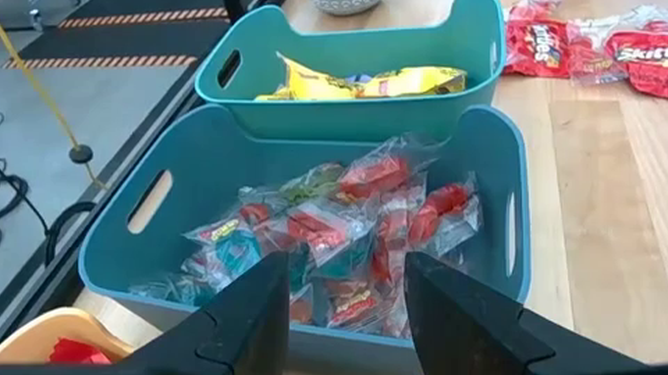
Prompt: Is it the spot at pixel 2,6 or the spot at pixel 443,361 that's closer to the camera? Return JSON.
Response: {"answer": "spot at pixel 443,361"}

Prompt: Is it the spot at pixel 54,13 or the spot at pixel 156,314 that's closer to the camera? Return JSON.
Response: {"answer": "spot at pixel 156,314"}

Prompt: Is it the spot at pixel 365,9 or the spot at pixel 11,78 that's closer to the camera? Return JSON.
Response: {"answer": "spot at pixel 365,9"}

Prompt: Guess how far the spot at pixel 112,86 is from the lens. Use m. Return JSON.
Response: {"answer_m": 2.29}

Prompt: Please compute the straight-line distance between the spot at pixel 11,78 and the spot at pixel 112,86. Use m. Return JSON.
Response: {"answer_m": 0.85}

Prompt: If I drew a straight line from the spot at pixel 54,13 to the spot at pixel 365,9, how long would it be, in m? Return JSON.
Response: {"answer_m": 3.60}

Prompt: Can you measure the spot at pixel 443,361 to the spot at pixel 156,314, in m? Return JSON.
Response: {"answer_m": 0.15}

